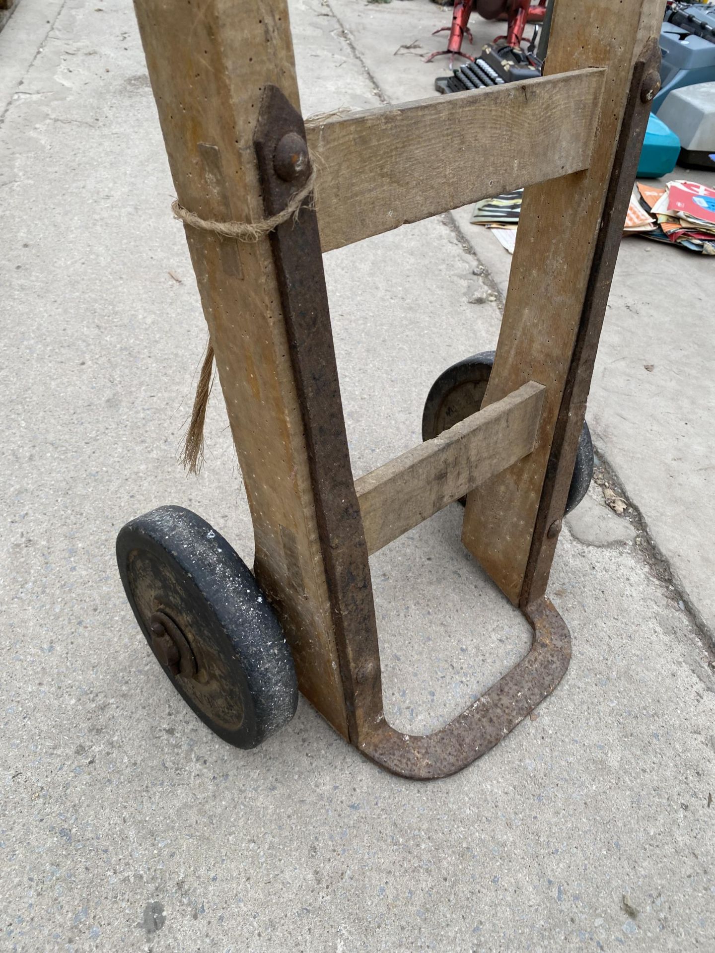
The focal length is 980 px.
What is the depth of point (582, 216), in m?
0.791
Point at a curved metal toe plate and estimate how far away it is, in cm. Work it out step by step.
Position in the image: (482, 710)
Edges: (393, 773), (570, 640)
Size in pixels = √((570 - 393)² + (773 - 640)²) = 221 px
True size ≈ 21.2 cm
Distance = focal length × true size / size in pixels = 980 × 21.2 / 221 = 94.0 cm
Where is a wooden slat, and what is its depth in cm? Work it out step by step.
Position in the image: (449, 153)
Edges: (318, 190), (598, 104)
Size in pixels = √((598 - 318)² + (190 - 104)²) = 293 px
True size ≈ 19.8 cm
Distance = focal length × true size / size in pixels = 980 × 19.8 / 293 = 66.2 cm
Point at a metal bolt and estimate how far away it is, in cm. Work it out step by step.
Position in the image: (172, 646)
Edges: (154, 613), (190, 677)
Size in pixels = √((190 - 154)² + (677 - 613)²) = 73 px
True size ≈ 6.3 cm
Distance = focal length × true size / size in pixels = 980 × 6.3 / 73 = 84.6 cm
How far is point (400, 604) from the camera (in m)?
1.059
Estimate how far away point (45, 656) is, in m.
0.970
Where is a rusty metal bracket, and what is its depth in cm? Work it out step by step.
Position in the image: (345, 505)
Edges: (269, 86), (455, 767)
Size in pixels = √((455 - 269)² + (767 - 86)²) = 706 px
True size ≈ 53.8 cm
Distance = focal length × true size / size in pixels = 980 × 53.8 / 706 = 74.7 cm
